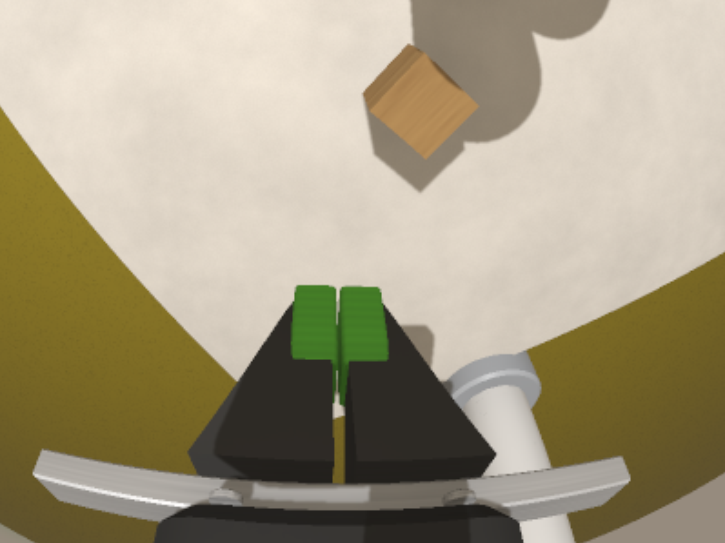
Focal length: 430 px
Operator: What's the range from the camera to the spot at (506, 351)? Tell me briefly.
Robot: 33.6 cm, roughly.
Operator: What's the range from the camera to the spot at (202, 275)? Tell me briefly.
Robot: 26.7 cm, roughly.
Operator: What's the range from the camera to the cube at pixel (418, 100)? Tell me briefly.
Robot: 17.8 cm, roughly.
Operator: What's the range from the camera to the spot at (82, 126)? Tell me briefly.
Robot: 19.8 cm, roughly.
